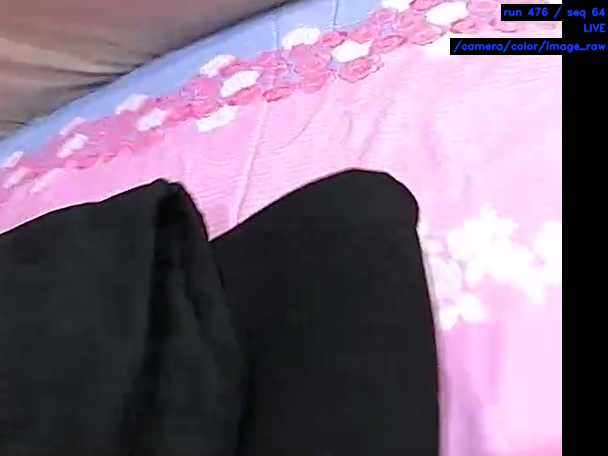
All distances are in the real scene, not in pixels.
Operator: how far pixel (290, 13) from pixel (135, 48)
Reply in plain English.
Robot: About 7.7 inches.
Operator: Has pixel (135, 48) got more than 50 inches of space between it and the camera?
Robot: no
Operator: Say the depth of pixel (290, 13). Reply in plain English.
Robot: Estimated at 20.7 inches.
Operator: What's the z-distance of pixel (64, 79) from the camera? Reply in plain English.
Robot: Close to 24.7 inches.
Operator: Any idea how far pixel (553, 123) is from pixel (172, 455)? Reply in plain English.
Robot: Straight line: 10.3 inches.
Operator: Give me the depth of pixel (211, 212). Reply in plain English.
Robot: 12.9 inches, roughly.
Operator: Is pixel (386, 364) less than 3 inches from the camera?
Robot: no
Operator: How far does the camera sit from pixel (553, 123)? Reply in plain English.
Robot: Approximately 10.6 inches.
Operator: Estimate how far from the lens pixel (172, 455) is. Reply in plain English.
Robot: 6.5 inches or so.
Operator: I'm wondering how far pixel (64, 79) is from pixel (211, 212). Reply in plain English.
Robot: approx 16.6 inches
